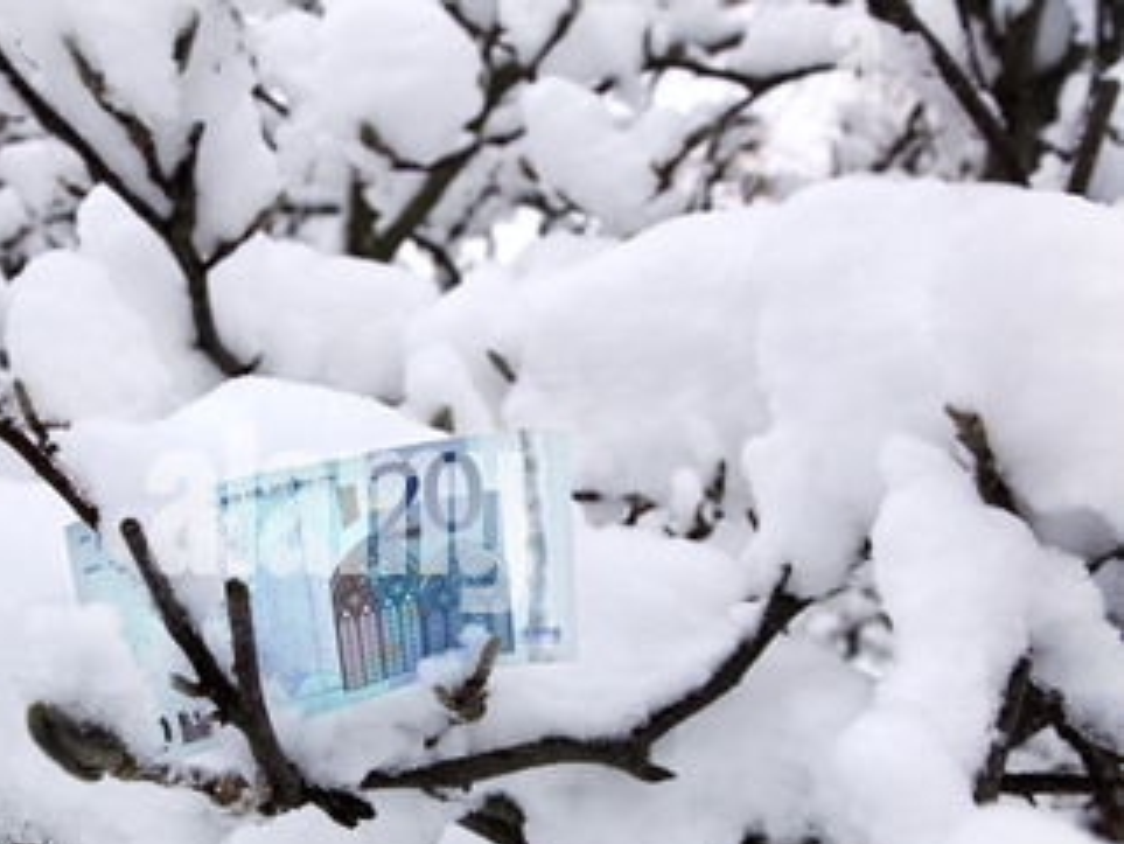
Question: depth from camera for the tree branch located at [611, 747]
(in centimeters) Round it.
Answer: I'd say 47 centimeters.

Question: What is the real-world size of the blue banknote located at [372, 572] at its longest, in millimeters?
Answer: Roughly 125 millimeters at its longest.

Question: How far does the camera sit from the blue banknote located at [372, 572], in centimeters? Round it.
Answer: The camera is 42 centimeters from the blue banknote located at [372, 572].

